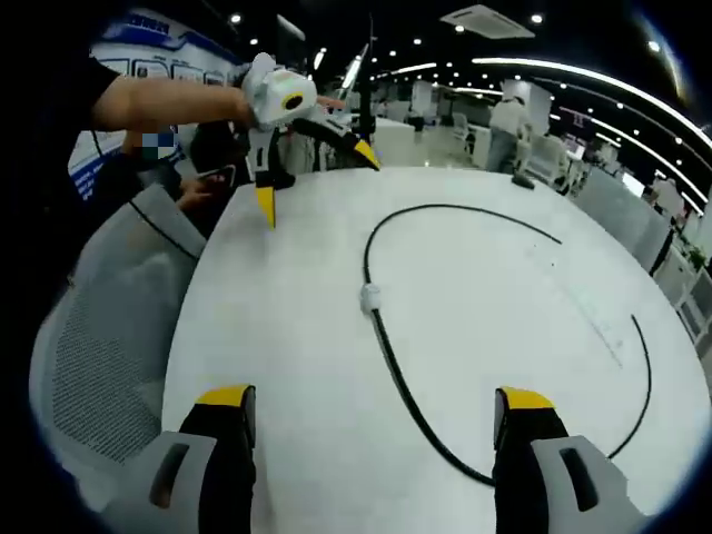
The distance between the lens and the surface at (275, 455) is 0.134 m.
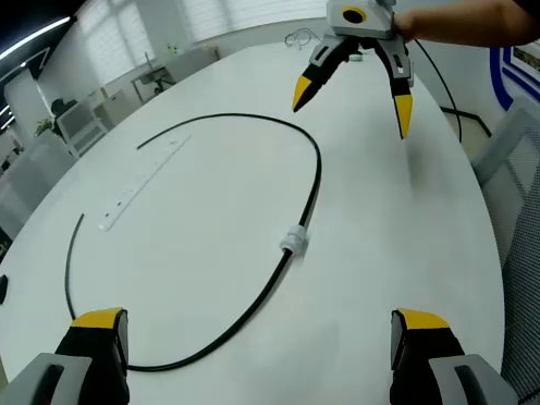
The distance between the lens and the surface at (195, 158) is 0.419 m.
